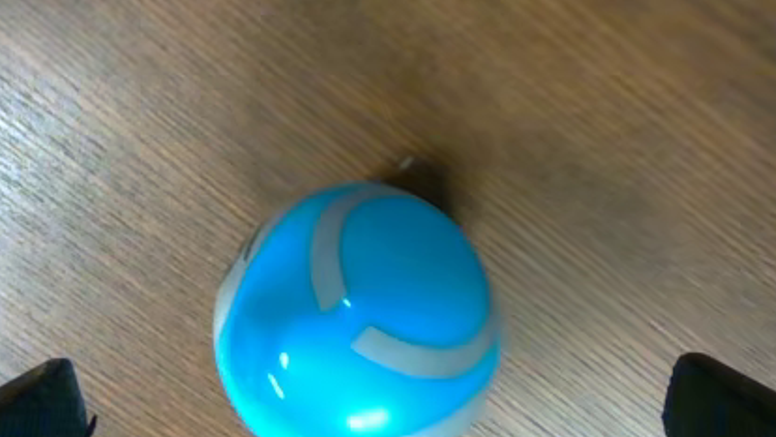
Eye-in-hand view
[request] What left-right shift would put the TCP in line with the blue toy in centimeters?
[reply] left 0.4 cm
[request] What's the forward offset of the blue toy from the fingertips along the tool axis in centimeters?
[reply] 0.8 cm
